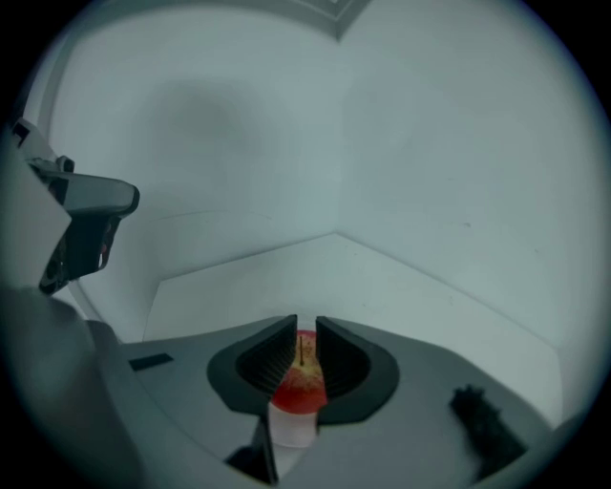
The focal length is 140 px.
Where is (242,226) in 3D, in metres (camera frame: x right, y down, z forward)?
(-0.187, -0.048, 0.395)

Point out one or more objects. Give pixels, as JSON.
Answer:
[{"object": "plate", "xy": [292, 427]}, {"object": "apple", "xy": [298, 383]}]

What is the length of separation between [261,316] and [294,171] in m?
0.400

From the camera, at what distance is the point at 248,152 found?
331mm

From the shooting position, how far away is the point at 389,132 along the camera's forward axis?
0.303 metres

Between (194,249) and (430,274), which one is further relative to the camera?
(194,249)

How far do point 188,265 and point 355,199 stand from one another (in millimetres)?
565

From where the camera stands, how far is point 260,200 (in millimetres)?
396

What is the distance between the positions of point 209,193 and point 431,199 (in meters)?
0.547

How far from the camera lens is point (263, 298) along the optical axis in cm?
27.1

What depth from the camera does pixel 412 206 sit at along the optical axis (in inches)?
12.44

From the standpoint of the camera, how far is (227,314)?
0.230 m

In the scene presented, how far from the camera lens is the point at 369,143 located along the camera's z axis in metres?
0.364

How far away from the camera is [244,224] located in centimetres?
39.7

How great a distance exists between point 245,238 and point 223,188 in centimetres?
15.4

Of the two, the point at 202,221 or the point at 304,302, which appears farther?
the point at 202,221

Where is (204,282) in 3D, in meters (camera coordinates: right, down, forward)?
(-0.249, 0.095, 0.304)

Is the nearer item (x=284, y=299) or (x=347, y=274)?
(x=284, y=299)
